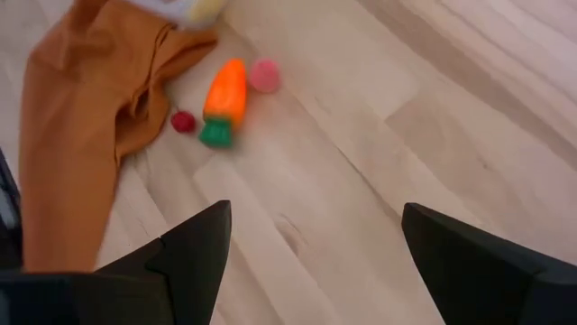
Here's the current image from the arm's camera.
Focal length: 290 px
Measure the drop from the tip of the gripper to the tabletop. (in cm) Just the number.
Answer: 16.1
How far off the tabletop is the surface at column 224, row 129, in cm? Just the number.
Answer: 2.5
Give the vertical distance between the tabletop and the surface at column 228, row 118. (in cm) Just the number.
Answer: 2.8
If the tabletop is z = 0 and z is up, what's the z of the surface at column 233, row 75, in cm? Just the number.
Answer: 2.9
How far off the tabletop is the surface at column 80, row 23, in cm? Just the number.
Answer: 2.5
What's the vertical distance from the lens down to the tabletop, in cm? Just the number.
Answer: 27.1
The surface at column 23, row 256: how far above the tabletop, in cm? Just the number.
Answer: 2.1
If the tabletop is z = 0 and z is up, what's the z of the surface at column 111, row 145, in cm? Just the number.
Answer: 1.5
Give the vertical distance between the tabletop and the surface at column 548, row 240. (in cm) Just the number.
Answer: 0.0
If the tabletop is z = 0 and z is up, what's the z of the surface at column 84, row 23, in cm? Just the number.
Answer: 2.3
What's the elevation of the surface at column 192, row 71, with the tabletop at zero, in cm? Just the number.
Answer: 0.0
